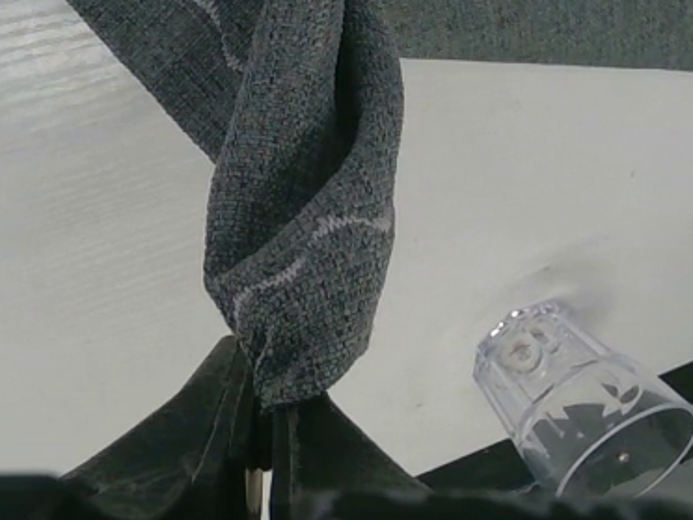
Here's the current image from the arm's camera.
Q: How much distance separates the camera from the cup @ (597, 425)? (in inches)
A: 13.5in.
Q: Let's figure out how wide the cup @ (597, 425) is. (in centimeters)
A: 7.1cm.
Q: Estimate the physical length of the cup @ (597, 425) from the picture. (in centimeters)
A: 11.4cm.
